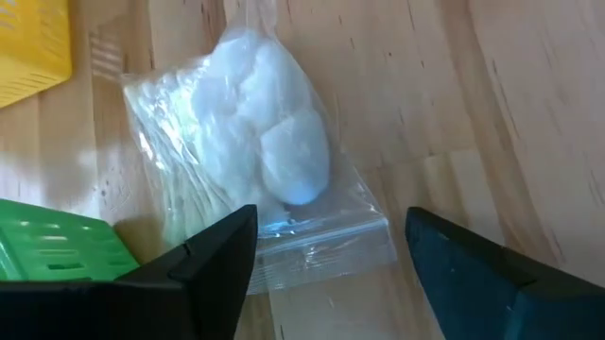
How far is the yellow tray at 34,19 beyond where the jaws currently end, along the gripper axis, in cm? ~7.4 centimeters
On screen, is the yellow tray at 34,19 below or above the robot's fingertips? above
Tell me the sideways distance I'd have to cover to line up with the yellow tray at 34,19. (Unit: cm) 14.7 centimeters to the left
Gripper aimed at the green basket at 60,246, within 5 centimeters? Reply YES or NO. NO
